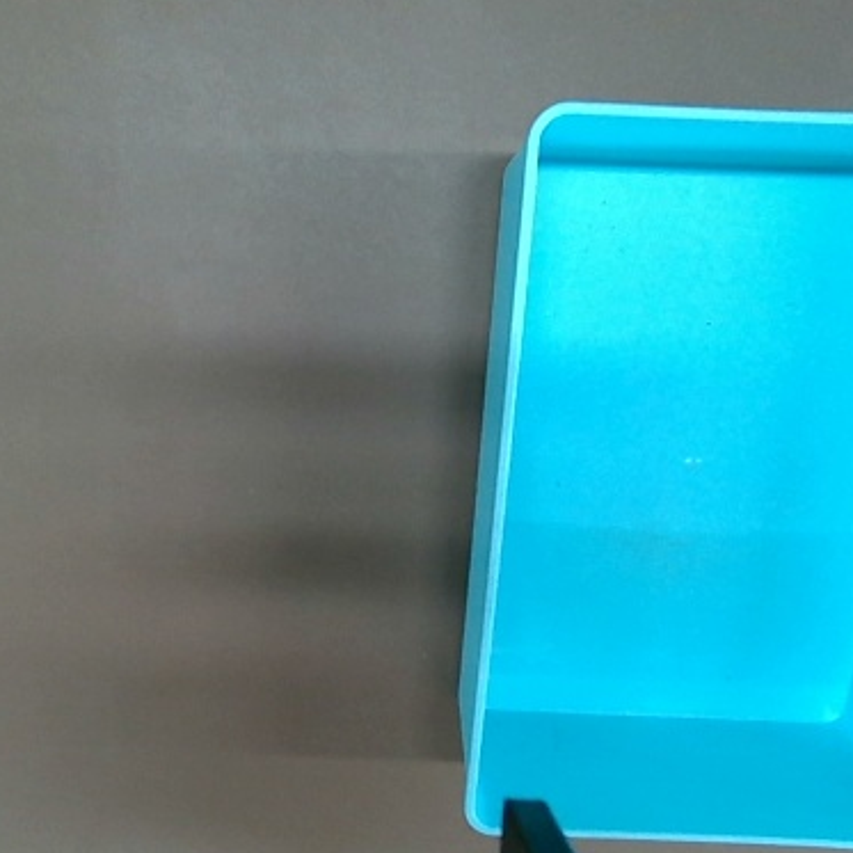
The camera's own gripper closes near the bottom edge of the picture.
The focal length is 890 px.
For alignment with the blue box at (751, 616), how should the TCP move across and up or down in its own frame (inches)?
10.3 inches to the right and 1.7 inches down
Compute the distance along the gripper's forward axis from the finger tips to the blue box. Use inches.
approximately 12.7 inches
